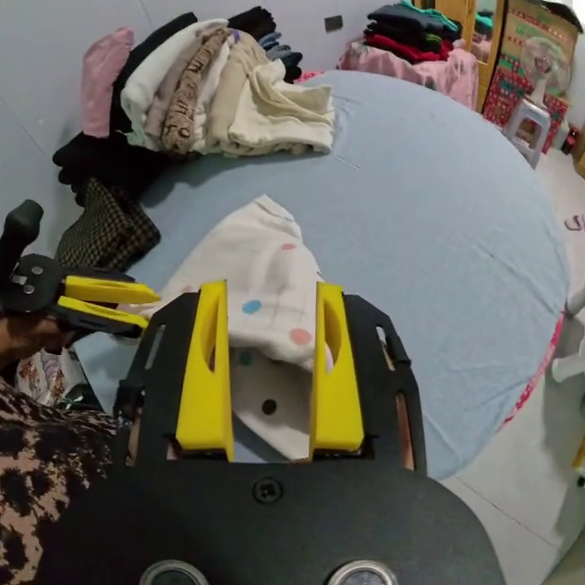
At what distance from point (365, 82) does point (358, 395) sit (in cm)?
108.8

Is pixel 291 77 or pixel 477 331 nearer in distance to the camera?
pixel 477 331

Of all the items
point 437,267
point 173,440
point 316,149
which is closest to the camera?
point 173,440

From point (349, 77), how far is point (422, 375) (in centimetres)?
105.1

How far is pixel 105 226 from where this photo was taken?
45.8 cm

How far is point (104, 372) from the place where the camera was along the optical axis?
406 millimetres

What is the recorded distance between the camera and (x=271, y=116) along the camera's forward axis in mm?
570

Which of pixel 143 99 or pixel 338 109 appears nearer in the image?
pixel 143 99

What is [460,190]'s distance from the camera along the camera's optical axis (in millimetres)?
480

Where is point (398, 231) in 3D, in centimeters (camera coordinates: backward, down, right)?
(-44.6, -11.0, 19.5)

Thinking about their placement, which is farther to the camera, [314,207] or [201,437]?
[314,207]

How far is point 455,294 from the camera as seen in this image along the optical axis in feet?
1.302

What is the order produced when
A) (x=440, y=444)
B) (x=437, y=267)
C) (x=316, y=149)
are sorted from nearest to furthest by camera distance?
(x=440, y=444) < (x=437, y=267) < (x=316, y=149)

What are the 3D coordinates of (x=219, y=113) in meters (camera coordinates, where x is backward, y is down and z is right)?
(-0.487, -0.404, -0.157)

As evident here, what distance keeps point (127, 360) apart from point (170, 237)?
27.5 centimetres

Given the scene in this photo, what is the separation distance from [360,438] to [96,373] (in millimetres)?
548

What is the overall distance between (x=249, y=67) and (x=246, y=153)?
0.860 feet

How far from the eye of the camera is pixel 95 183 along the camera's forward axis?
0.464 metres

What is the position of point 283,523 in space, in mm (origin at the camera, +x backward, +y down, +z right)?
(-39, 45, -1)

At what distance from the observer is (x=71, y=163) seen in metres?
0.434

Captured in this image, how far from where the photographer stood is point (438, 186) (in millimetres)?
490

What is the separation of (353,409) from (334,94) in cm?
96.6

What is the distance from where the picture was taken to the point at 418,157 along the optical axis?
21.38 inches
